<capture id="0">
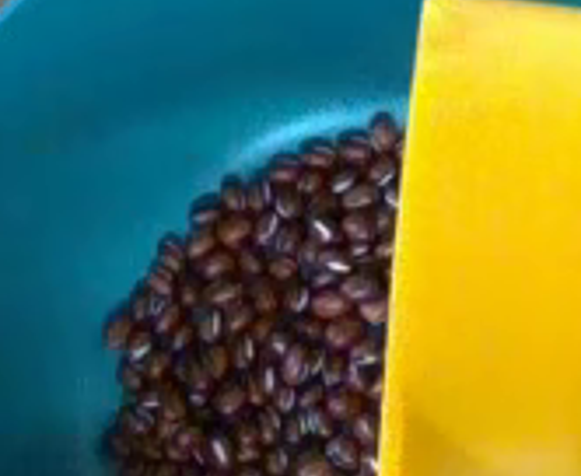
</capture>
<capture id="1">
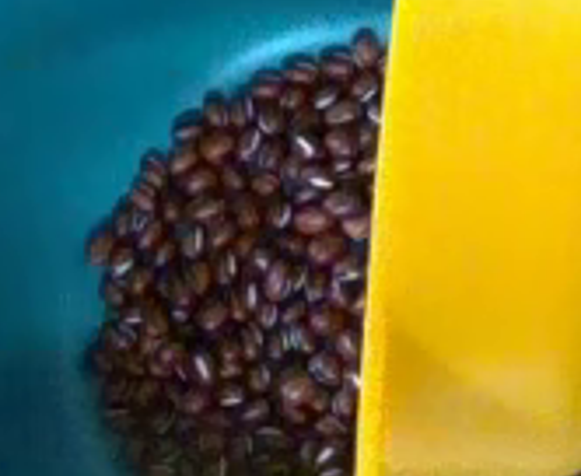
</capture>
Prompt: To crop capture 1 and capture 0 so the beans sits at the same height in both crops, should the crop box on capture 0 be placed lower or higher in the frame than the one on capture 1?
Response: lower

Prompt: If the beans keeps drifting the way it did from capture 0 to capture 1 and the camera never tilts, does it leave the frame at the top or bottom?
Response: top

